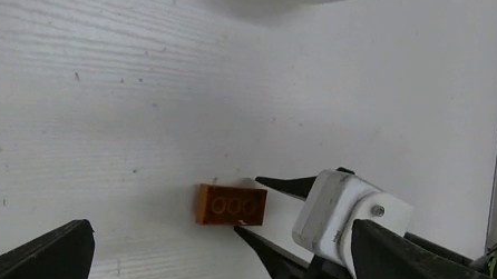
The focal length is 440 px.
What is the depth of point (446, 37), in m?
0.56
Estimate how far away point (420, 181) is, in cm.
56.0
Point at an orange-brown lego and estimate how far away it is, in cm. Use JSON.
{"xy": [224, 206], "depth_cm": 34.8}
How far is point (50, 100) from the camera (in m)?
0.27
